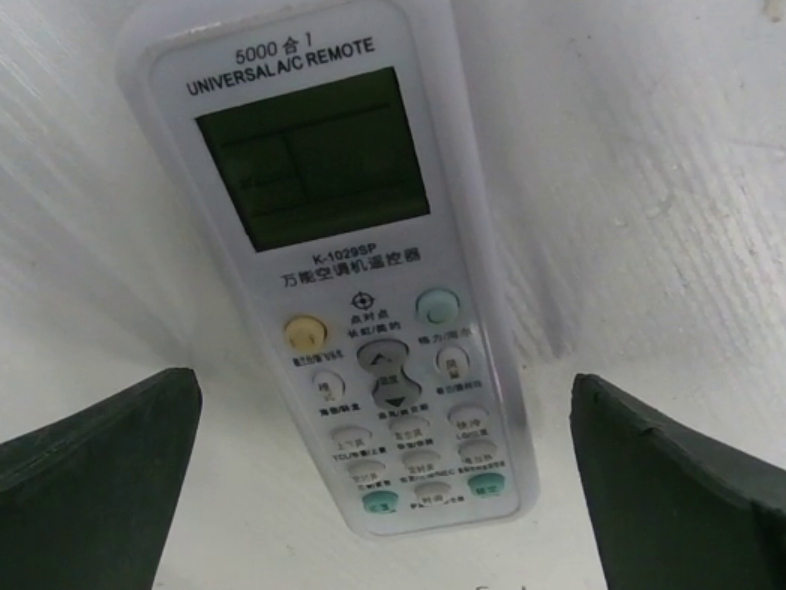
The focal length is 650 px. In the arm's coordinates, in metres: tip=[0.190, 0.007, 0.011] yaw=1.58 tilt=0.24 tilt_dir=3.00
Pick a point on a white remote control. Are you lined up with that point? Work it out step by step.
White remote control: pixel (293, 74)
Where the gripper would land: (380, 373)
Gap right in the image ≈ -0.011 m
Gap up in the image ≈ 0.074 m
Image right, in the arm's axes = (cos(yaw), sin(yaw)) = (cos(1.58), sin(1.58)) = (-0.009, 1.000)
Image up, in the arm's axes = (-sin(yaw), cos(yaw)) = (-1.000, -0.009)
Move = gap right · image right + gap up · image up = -0.011 · (-0.009, 1.000) + 0.074 · (-1.000, -0.009) = (-0.074, -0.012) m
Target = tip + move = (0.190, 0.007) + (-0.074, -0.012) = (0.116, -0.005) m
Distance to move = √((-0.074)² + (-0.012)²) = 0.075 m
Lined up (within 0.02 m)? 0.075 ≥ 0.02, so no
